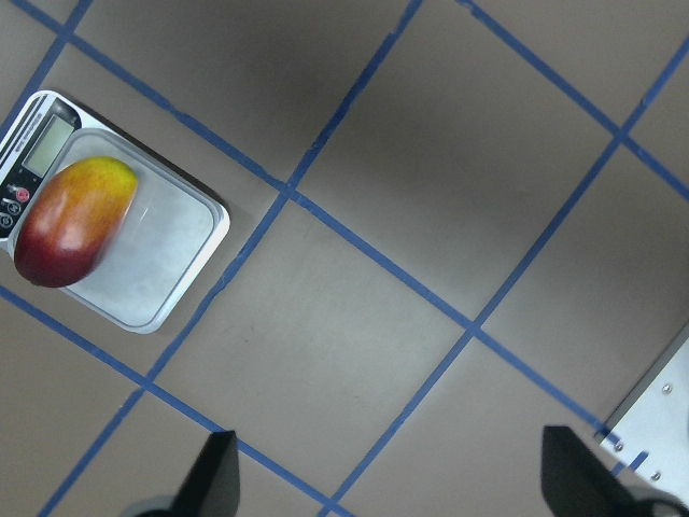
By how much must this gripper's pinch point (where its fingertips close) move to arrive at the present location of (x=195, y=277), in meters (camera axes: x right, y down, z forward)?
(-0.157, -0.041, 0.314)

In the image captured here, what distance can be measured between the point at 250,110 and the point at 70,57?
0.168 m

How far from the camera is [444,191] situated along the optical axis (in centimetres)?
50.5

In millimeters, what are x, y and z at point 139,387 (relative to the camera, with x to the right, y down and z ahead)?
(-212, 129, 508)

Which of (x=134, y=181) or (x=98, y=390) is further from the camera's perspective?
(x=98, y=390)

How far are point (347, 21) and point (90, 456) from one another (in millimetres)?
506

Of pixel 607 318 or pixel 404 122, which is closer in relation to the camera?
pixel 404 122

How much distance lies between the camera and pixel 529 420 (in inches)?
21.39

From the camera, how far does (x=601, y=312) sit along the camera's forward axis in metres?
0.535

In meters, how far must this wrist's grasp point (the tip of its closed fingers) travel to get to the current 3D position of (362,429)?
0.393

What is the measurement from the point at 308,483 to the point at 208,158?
0.354 metres

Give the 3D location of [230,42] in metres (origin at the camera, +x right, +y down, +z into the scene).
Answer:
(-0.110, -0.205, 0.470)

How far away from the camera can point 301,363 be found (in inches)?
20.43

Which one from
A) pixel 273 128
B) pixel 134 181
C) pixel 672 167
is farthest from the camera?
pixel 672 167

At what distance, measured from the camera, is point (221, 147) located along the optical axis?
18.92 inches

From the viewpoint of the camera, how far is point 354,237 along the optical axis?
50.4cm

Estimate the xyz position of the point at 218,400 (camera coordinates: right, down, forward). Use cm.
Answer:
(-13.4, 14.5, 51.8)

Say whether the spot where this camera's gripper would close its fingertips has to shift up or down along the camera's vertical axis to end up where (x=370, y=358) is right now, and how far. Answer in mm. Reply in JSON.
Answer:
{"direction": "down", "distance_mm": 45}

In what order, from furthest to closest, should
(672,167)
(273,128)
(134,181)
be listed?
(672,167) > (273,128) > (134,181)

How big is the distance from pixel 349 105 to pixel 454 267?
19.5 cm

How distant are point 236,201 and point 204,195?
0.040 meters

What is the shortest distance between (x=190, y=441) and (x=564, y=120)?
0.506 metres

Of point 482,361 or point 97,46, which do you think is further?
point 482,361

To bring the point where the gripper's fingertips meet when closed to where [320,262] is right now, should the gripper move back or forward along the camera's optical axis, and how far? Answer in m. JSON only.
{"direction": "forward", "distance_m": 0.346}

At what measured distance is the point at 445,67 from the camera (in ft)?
1.601

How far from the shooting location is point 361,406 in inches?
20.87

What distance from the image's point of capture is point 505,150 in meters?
0.504
